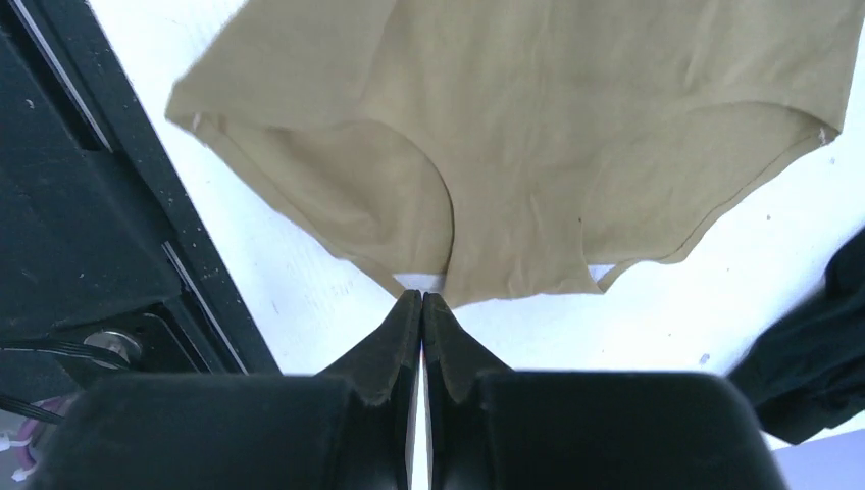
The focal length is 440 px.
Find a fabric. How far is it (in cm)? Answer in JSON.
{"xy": [497, 143], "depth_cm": 22.9}
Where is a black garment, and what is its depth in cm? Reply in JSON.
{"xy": [797, 377], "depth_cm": 34.9}
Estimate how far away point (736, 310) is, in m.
0.333
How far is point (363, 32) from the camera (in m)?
0.193
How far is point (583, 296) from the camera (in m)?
0.302
